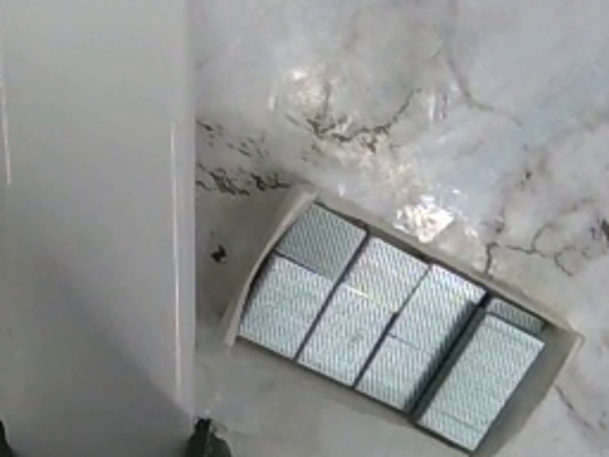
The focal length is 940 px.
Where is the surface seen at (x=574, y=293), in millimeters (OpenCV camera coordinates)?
(50, 13, 185)

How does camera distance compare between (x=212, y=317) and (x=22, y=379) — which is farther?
(x=212, y=317)

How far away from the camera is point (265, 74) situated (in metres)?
0.16

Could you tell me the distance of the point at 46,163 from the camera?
0.371 ft

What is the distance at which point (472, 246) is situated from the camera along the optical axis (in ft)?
0.58

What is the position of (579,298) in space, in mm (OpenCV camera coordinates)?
(51, 14, 185)

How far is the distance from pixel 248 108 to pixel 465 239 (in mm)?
47

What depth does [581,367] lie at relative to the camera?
18.9 cm

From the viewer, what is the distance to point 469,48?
0.17 metres

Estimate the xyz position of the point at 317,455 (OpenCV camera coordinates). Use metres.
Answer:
(0.003, 0.044, 0.181)

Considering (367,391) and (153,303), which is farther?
(367,391)

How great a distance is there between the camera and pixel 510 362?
0.17 m

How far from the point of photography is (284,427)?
7.01 inches

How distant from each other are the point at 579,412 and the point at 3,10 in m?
0.14

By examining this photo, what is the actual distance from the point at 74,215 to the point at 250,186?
55 mm

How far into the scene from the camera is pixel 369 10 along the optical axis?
0.16m

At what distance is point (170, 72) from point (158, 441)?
47 mm

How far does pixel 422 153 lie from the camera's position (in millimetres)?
172

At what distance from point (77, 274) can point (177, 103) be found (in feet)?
0.08
